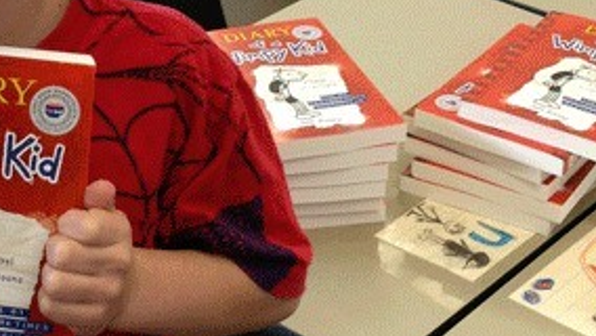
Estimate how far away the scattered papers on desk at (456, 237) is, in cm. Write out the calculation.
Edges: (377, 233), (535, 241)
True span ≈ 15.3 cm
Span in pixels = √((535 − 377)² + (241 − 233)²) = 158 px
Focal length ≈ 1480 px
Distance = focal length × true span ÷ span in pixels = 1480 × 15.3 ÷ 158 = 143.3 cm
